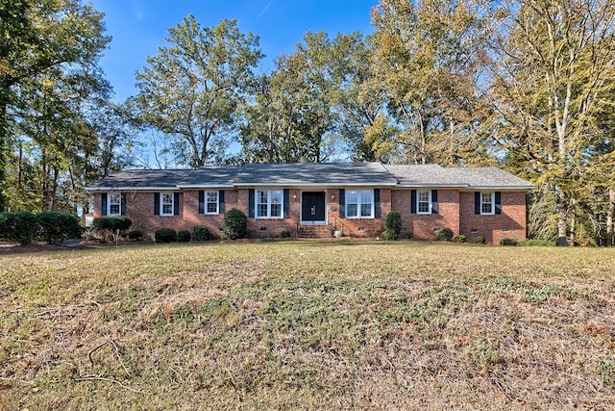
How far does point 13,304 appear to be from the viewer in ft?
15.0

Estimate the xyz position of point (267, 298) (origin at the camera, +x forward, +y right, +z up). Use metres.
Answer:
(4.64, -0.61, -1.43)

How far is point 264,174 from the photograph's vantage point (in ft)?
54.9

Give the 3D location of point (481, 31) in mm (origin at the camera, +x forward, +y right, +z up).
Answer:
(15992, 9210, 9185)

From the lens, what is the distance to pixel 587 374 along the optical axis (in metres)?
3.34

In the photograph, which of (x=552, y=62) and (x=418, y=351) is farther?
(x=552, y=62)

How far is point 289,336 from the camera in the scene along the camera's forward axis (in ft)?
12.8

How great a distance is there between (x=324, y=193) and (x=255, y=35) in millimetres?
19313

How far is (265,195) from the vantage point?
15.9 m

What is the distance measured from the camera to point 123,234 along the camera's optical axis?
50.8ft

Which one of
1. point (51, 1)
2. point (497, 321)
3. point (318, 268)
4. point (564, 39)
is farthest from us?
point (51, 1)

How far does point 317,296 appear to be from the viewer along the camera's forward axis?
15.4 feet

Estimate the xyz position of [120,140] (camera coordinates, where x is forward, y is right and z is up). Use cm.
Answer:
(2495, -1540, 538)

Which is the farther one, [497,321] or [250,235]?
[250,235]

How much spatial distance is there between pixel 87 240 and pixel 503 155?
24.5m

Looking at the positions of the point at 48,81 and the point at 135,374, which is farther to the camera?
the point at 48,81

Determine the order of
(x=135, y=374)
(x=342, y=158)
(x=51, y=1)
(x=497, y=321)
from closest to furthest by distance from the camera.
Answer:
(x=135, y=374) → (x=497, y=321) → (x=51, y=1) → (x=342, y=158)

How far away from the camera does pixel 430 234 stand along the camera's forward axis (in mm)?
15672

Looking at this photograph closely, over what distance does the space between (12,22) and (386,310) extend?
1737cm

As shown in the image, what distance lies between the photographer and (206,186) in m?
16.0

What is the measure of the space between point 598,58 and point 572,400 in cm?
1616

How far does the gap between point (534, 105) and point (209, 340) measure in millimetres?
19797

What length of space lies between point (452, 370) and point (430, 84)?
22.3 m
